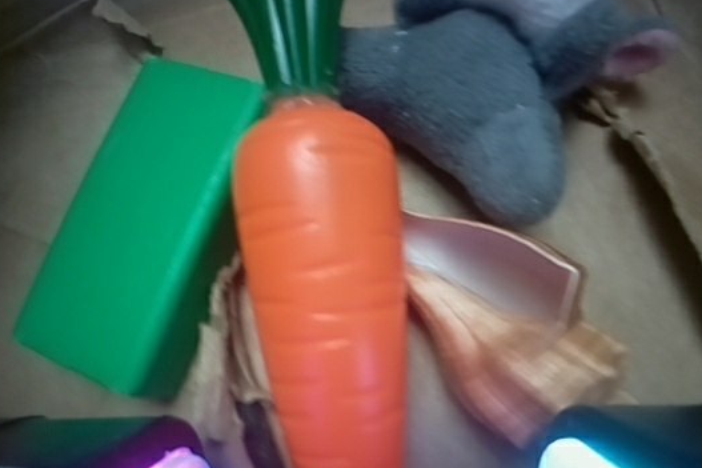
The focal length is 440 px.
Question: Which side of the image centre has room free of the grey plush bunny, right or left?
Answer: left

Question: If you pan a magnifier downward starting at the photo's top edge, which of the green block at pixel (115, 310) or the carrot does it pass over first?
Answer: the carrot

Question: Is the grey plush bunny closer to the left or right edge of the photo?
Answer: right

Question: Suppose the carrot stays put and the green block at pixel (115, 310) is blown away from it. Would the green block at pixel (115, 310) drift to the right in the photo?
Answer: no

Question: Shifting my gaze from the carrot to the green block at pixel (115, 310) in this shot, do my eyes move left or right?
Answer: left

